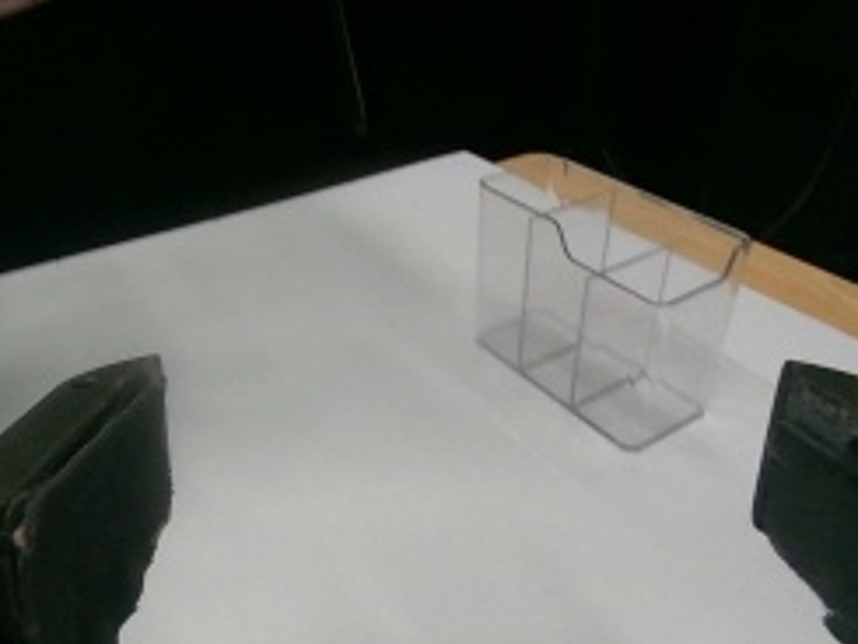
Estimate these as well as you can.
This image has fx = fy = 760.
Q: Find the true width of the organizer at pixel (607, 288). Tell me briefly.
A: roughly 13.2 cm
